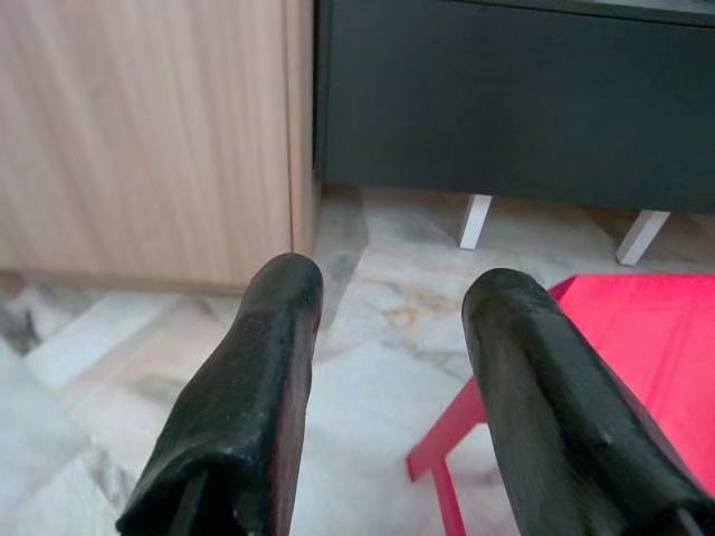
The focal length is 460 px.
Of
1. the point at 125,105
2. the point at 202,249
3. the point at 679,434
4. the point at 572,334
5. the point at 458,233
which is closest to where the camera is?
the point at 572,334

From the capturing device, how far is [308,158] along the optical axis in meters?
0.76

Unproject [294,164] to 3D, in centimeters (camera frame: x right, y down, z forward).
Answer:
(-9.6, -14.6, 65.0)

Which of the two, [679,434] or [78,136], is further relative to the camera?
[78,136]

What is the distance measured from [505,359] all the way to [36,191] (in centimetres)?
80.7

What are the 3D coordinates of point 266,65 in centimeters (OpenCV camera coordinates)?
(-11.5, -24.4, 55.0)

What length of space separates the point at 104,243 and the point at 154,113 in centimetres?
27.8

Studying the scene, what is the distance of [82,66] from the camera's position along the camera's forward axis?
0.56 meters

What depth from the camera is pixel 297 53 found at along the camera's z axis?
55.7 cm

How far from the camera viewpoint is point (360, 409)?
761mm

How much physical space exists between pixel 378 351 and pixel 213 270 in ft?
1.08

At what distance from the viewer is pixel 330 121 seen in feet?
2.54

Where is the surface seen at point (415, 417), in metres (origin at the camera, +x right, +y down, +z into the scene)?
(0.088, 0.248, 0.760)

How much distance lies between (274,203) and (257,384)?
65.6 cm

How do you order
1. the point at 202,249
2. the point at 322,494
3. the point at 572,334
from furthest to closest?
1. the point at 202,249
2. the point at 322,494
3. the point at 572,334

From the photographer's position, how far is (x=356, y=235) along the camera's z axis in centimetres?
108.1

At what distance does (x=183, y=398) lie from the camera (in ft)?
0.20

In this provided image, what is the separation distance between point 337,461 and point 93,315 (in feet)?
1.74

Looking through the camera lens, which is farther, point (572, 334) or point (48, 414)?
point (48, 414)

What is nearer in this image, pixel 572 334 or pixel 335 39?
pixel 572 334

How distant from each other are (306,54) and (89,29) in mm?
261

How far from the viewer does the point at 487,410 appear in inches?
3.68

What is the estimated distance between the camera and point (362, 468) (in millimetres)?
690
